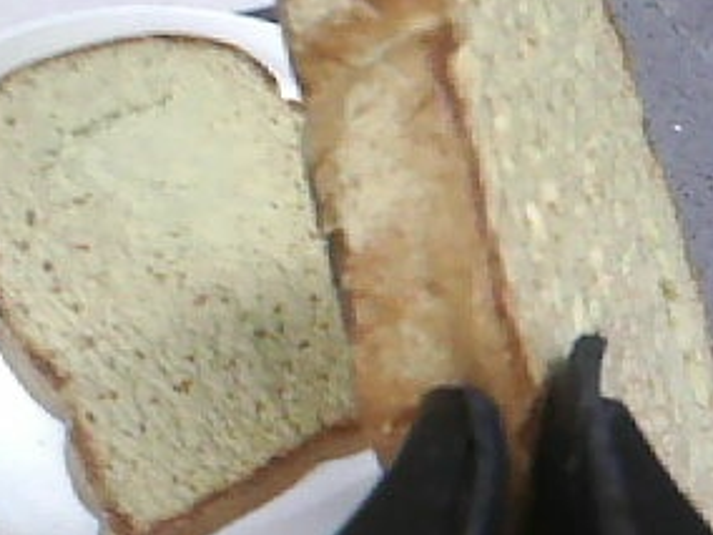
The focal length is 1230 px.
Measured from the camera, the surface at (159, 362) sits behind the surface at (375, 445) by 190 millimetres.
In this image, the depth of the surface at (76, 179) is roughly 340 millimetres.
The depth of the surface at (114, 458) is 301 millimetres.
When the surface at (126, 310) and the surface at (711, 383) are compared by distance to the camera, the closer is the surface at (711, 383).
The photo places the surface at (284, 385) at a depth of 318 millimetres.
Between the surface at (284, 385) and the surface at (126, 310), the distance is 44 millimetres.
